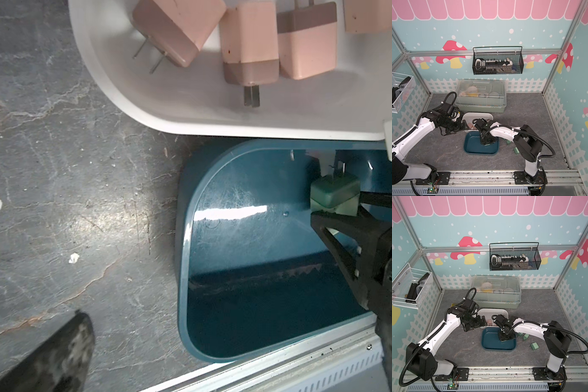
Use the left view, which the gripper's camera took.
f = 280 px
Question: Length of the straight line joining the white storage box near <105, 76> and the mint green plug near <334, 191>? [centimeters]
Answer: 20

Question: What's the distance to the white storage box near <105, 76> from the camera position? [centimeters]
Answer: 13

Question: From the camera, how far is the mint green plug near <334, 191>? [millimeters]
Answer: 252

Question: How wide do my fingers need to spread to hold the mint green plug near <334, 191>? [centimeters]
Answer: 4

